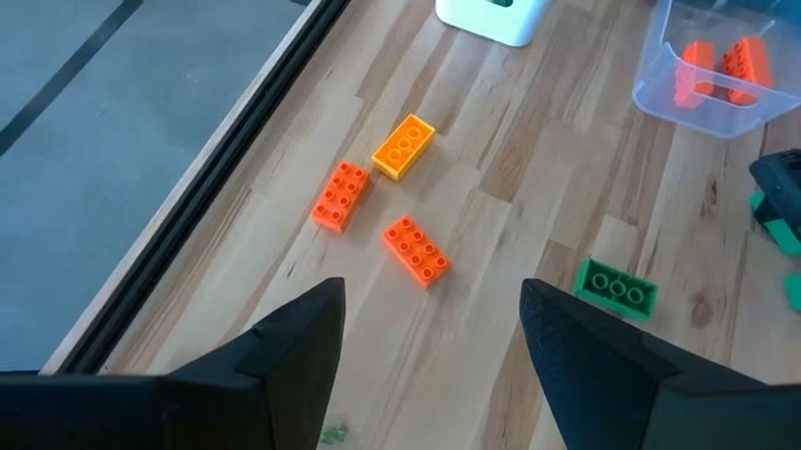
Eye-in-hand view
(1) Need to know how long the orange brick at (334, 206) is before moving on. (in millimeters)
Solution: 67 millimeters.
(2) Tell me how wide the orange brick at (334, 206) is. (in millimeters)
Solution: 35 millimeters.
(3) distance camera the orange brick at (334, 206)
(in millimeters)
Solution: 386 millimeters.
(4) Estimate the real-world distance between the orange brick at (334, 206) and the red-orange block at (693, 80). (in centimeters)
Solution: 36.4 centimeters.
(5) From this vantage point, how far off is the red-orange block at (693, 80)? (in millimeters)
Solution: 383 millimeters.
